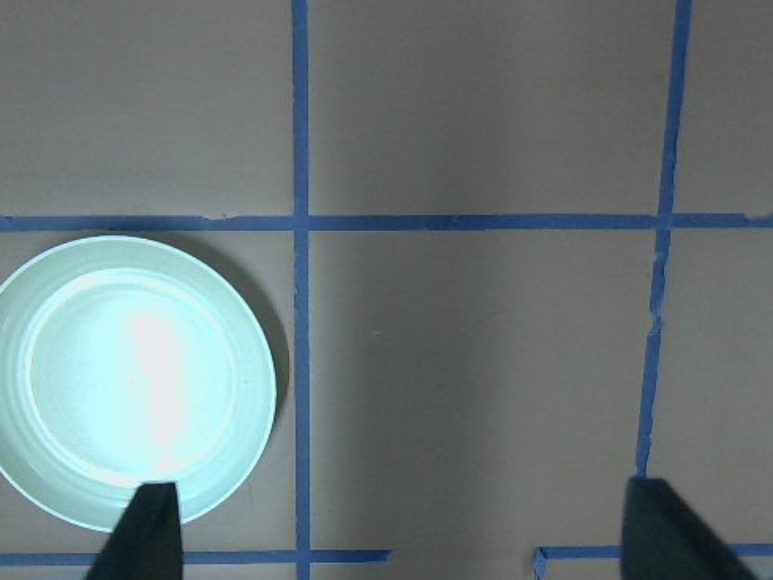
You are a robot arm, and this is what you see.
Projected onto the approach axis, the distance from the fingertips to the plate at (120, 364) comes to 327 mm.
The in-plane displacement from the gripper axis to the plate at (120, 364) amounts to 169 mm to the left and 59 mm down.
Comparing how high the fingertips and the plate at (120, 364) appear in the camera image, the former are lower.
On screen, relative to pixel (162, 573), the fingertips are higher.
